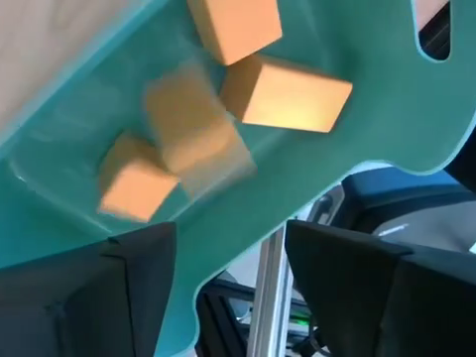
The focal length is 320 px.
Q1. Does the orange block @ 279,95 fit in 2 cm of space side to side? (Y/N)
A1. N

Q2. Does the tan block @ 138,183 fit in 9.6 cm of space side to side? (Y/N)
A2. Y

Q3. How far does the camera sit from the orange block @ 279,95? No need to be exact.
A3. ~16 cm

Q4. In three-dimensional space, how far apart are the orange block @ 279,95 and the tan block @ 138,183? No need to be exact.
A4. ~8 cm

